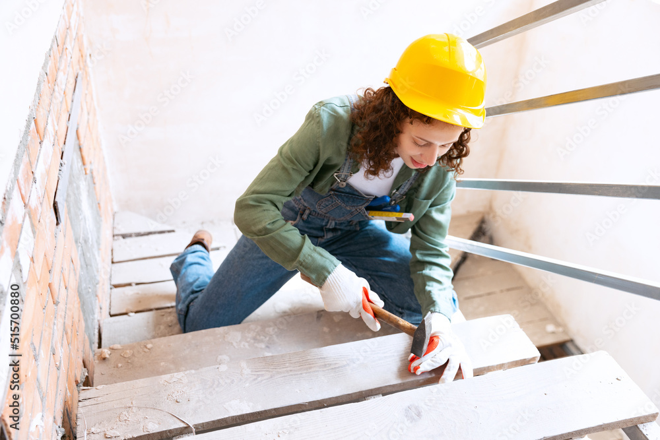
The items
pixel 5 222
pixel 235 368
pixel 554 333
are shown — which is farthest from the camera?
pixel 554 333

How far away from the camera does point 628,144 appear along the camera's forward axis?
2.24m

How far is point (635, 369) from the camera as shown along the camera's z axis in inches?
94.7

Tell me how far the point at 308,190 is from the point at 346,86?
1.20m

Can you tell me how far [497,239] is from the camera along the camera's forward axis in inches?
135

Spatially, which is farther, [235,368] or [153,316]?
[153,316]

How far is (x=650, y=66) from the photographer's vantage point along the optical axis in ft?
6.70

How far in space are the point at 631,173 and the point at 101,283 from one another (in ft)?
7.82

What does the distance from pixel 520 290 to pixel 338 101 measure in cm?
230

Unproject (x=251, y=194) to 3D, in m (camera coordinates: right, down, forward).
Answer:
(-0.24, -0.08, 1.47)

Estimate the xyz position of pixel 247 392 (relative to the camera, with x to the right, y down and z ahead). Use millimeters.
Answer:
(-207, 436, 1227)

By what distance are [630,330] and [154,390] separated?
227 cm

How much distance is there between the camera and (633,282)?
45.9 inches

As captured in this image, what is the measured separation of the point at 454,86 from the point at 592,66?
1555mm

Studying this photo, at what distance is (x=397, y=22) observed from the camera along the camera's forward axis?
257cm

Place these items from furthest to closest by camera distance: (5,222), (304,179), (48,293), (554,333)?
1. (554,333)
2. (304,179)
3. (48,293)
4. (5,222)

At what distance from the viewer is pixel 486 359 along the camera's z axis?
1422mm

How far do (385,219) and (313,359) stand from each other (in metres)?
0.57

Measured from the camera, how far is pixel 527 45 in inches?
108

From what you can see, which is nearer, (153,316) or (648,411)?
(648,411)

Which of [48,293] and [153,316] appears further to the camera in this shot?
[153,316]

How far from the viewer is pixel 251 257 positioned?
172cm

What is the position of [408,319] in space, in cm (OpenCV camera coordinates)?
(29, 37, 179)
